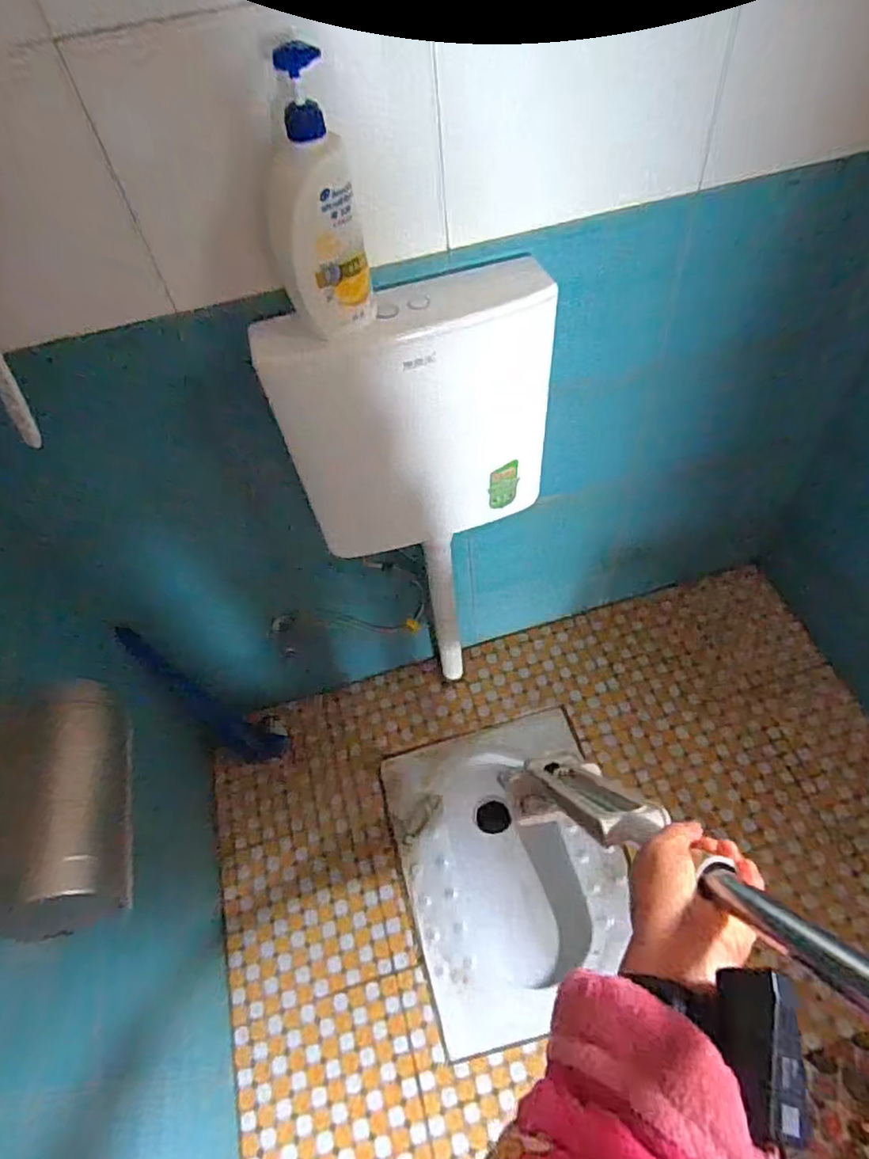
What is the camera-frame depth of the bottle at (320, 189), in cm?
63.1
